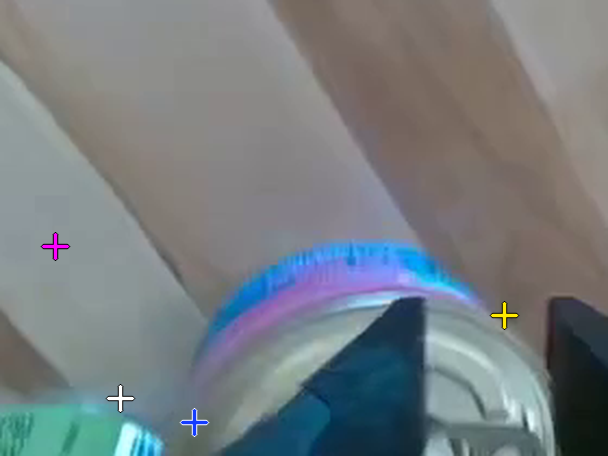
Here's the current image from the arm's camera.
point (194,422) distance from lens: 14.1 cm
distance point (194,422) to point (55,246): 5.5 cm
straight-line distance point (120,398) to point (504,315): 9.9 cm
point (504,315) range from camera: 18.5 cm
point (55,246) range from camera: 17.0 cm
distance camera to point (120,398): 18.3 cm
